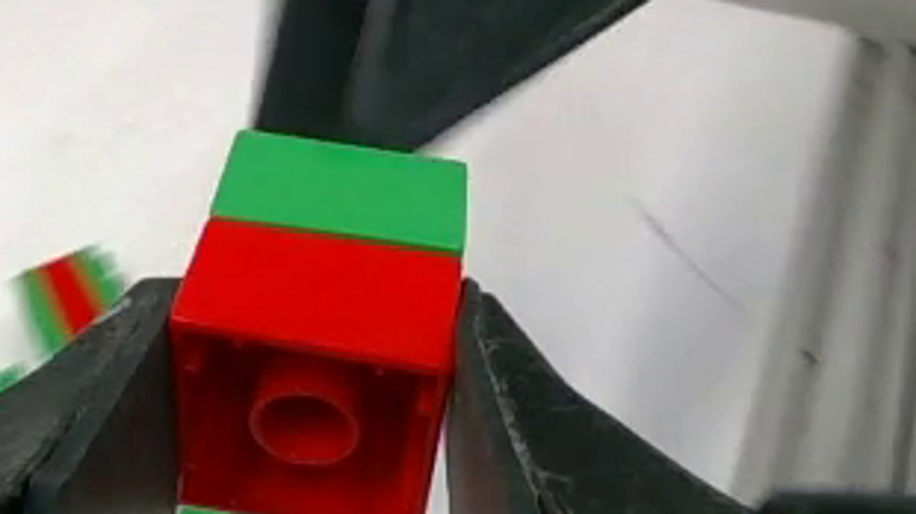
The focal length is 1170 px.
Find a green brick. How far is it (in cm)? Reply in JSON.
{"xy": [285, 181], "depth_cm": 14.8}
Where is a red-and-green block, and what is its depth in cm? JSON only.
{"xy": [317, 299], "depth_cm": 13.2}
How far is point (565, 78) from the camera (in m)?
0.704
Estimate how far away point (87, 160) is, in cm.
65.8
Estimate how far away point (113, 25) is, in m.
0.760
